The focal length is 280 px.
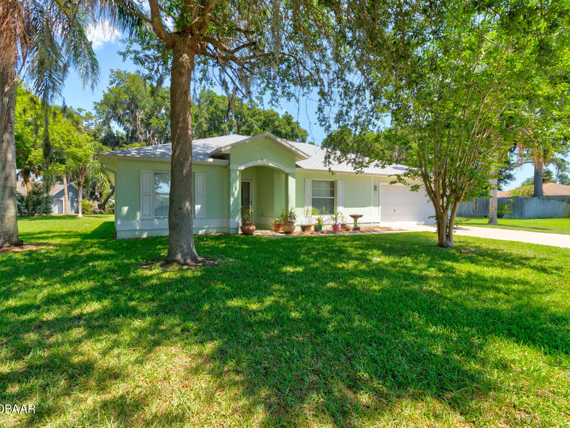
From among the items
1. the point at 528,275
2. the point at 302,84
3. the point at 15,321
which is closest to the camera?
the point at 15,321

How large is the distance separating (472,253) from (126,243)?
9.69 meters

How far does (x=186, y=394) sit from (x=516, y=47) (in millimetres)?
7628

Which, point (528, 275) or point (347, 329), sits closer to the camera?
point (347, 329)

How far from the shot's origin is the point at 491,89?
647 cm

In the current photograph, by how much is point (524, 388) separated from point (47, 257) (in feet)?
27.1

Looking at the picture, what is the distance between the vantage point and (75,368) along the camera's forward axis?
2290mm

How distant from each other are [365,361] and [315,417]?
794mm

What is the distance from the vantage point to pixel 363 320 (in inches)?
129

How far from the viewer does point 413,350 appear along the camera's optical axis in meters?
2.66

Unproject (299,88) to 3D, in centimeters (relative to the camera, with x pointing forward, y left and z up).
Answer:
(820, -42, 367)

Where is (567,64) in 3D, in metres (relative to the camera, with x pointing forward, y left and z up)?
(5.50, -5.36, 2.84)

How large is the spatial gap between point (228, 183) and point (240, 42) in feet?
15.9

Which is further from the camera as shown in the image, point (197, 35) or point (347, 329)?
point (197, 35)

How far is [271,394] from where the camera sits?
207cm

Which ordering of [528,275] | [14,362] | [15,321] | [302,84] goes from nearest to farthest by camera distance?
[14,362] < [15,321] < [528,275] < [302,84]

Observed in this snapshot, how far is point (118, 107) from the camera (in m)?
30.4

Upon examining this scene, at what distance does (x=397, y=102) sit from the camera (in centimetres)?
677

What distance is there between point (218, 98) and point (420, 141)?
22791 millimetres

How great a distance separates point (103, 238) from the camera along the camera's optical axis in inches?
372

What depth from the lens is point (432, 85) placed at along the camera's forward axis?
6.57m

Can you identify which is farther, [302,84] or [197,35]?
[302,84]

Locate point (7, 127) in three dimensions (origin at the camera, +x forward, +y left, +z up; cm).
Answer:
(670, 686, 213)
